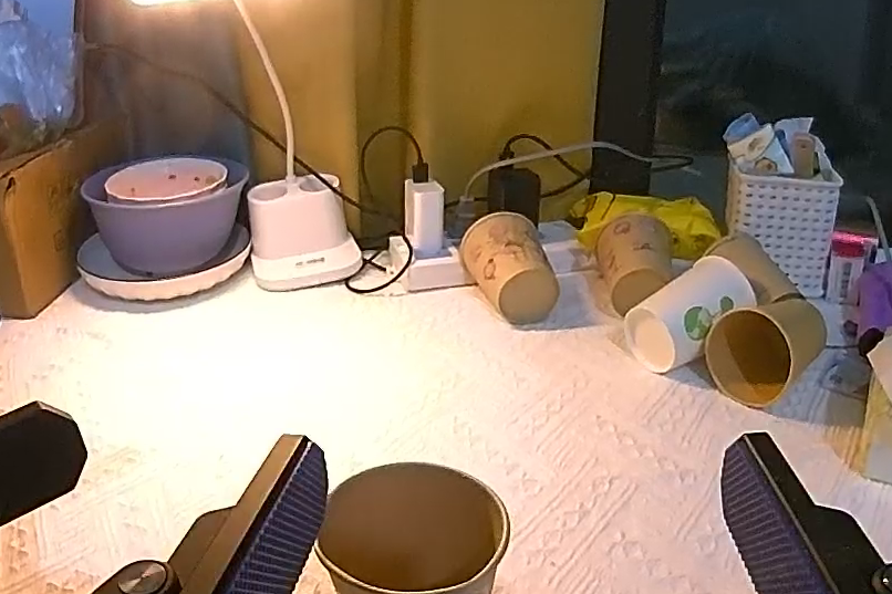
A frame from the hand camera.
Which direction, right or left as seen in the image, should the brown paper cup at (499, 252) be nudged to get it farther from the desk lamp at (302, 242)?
right
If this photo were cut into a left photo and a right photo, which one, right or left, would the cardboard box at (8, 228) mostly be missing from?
right
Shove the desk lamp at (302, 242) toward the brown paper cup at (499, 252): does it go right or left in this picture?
right
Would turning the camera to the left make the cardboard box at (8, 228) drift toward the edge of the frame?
no
